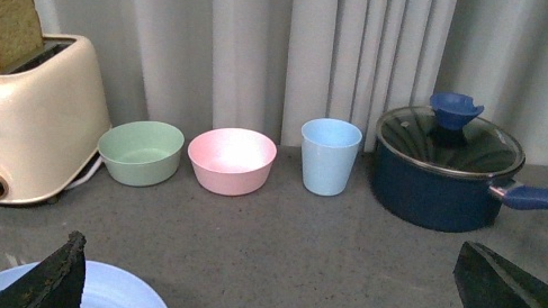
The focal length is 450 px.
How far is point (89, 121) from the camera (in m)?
0.615
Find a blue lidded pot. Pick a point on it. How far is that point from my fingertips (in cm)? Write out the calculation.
Where the fingertips would meet: at (265, 254), depth: about 10.0 cm
Blue lidded pot: at (448, 166), depth: about 48.0 cm
Forward = object depth - fingertip depth = 48.0 - 10.0 = 38.0 cm
Right of the fingertips: about 22.7 cm
Down from the fingertips: about -0.8 cm
Straight-line distance = sqrt(forward^2 + right^2 + down^2) = sqrt(38.0^2 + 22.7^2 + (-0.8)^2) = 44.3 cm
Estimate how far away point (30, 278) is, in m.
0.083
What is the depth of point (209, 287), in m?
0.447
